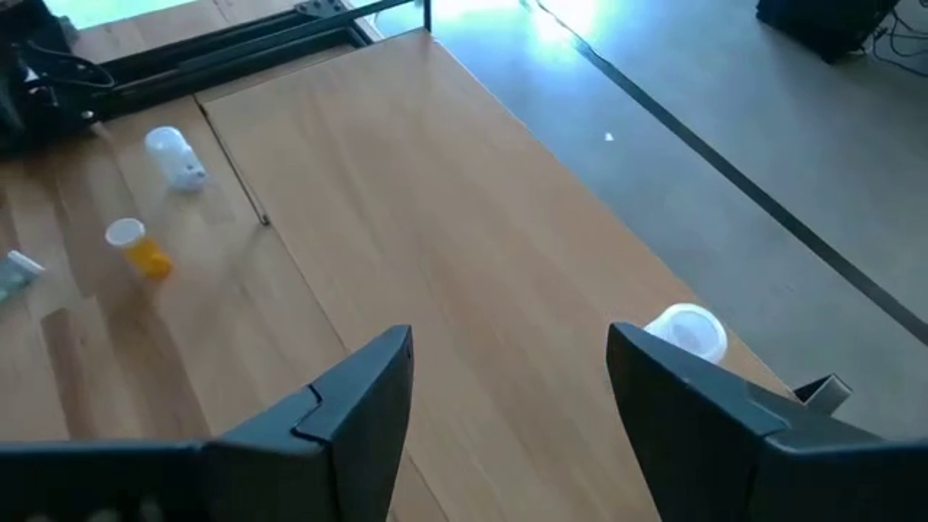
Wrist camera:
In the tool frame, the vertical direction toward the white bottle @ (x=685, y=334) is down.
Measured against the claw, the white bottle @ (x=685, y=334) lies right.
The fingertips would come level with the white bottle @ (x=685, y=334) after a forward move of 9.8 cm.
